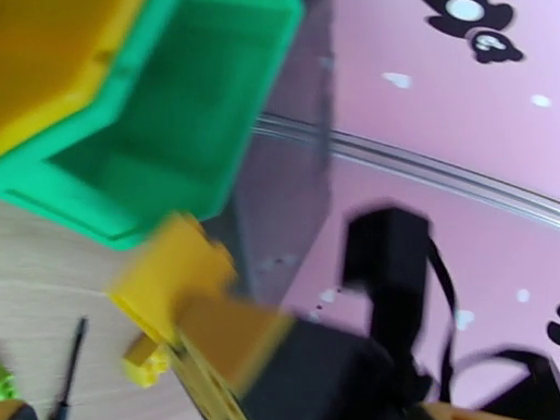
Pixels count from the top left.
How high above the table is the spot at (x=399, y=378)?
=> 19.5 cm
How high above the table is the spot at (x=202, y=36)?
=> 2.4 cm
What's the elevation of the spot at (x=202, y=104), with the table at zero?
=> 4.5 cm
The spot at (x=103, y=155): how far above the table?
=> 0.0 cm
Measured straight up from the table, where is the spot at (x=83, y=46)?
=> 7.2 cm
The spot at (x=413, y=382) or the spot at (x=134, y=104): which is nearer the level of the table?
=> The spot at (x=134, y=104)
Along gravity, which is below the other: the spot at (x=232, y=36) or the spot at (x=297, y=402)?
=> The spot at (x=232, y=36)
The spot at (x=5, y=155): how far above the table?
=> 4.8 cm
